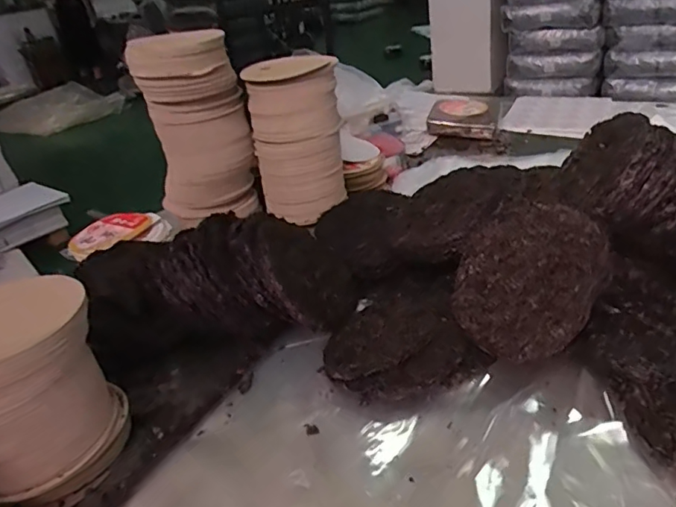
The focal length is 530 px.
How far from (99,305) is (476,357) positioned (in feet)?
1.652

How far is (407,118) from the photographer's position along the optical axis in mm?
1523

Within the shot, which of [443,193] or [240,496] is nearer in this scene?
[240,496]

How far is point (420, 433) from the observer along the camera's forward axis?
610 millimetres

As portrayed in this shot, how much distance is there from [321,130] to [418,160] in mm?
482

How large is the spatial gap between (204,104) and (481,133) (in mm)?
774

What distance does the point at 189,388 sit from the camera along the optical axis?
0.734 m

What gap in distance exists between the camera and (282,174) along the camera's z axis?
983 millimetres

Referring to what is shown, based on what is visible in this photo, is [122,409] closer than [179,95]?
Yes

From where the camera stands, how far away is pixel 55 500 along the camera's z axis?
1.966 feet

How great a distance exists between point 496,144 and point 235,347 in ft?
3.040

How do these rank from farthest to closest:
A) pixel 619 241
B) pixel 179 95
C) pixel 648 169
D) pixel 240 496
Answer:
pixel 179 95
pixel 619 241
pixel 648 169
pixel 240 496

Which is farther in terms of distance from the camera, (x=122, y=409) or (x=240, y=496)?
(x=122, y=409)

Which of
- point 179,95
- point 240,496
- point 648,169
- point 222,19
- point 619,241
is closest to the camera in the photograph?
point 240,496

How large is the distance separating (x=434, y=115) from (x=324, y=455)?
1.073 m

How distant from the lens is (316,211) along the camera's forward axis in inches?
38.30

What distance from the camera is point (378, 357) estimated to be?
66.3 centimetres

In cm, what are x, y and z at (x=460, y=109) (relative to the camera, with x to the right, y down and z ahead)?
(34.0, -39.8, 143.5)

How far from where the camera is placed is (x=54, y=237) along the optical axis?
2342 mm

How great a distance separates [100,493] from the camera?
597mm

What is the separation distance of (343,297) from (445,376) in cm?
22.5

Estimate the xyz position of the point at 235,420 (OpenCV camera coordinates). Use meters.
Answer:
(-0.125, 0.206, 0.663)

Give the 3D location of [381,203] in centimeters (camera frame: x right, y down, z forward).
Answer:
(8.3, -9.2, 97.7)
